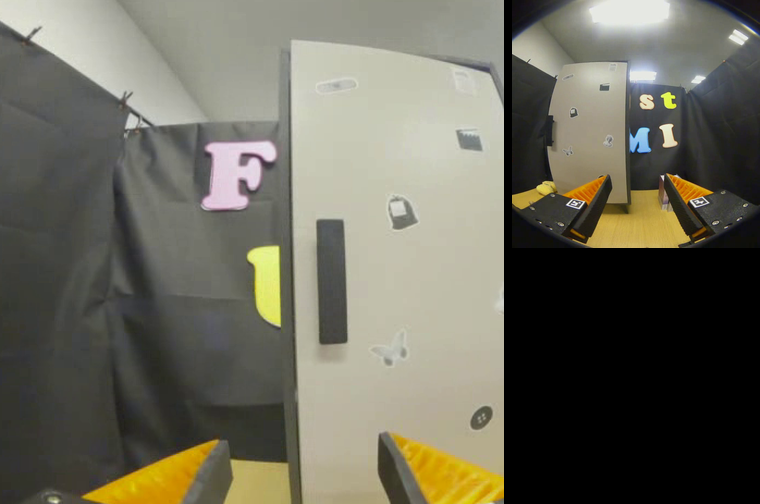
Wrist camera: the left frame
Q: what depth is the spot at x=172, y=317 at
Use centimetres. No need to be exact.
A: 85cm
Q: How far back from the lens is the spot at x=164, y=419 in centimetres? No need to be exact.
A: 82cm
Q: How far does the spot at x=182, y=253 lie from the point of view of this shot in centimetres? No need to be exact.
A: 90cm
Q: Has the spot at x=215, y=306 got more than 200cm of space between it and the camera?
A: no
